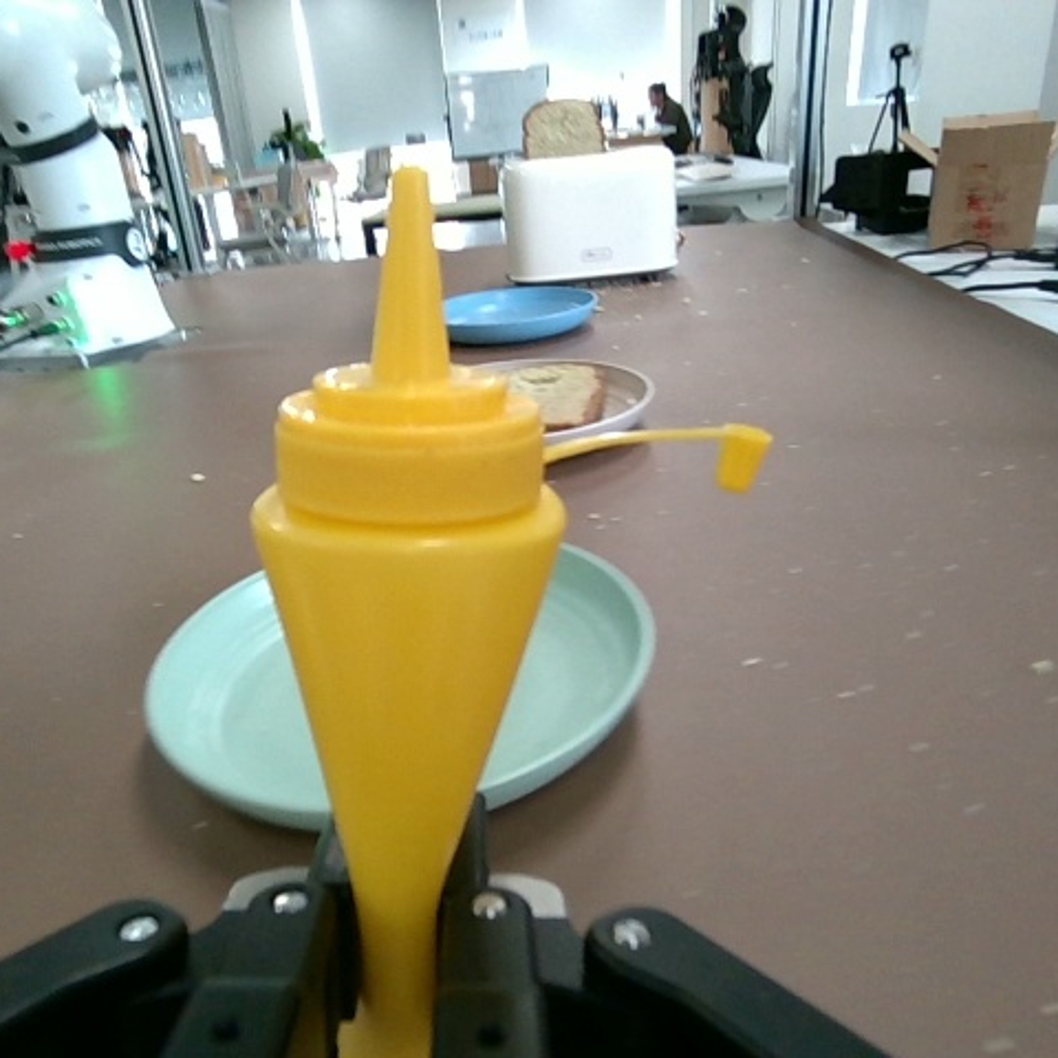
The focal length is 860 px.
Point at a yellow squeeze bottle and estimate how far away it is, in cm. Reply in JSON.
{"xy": [411, 523], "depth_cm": 10.4}
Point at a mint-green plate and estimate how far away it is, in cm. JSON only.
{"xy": [225, 710], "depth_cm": 34.2}
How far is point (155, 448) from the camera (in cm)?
68.8
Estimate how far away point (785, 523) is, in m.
0.460
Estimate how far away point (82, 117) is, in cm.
96.4
